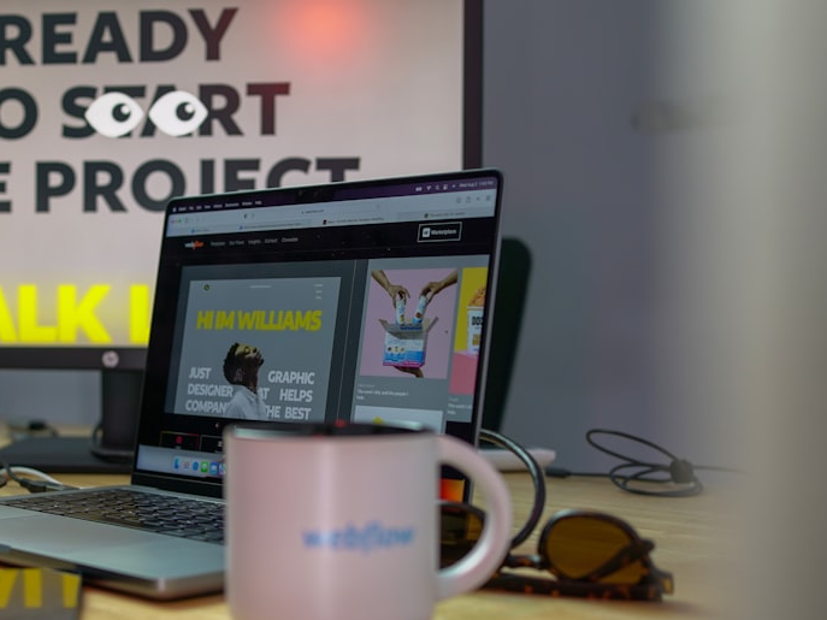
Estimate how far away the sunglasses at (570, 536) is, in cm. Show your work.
Edge pixels: (481, 432), (673, 590)
Real span ≈ 12.8 cm
Span in the image = √((673 − 481)² + (590 − 432)²) = 249 px
Focal length ≈ 1040 px
Depth = focal length × real span / span in the image = 1040 × 12.8 / 249 = 53.5 cm
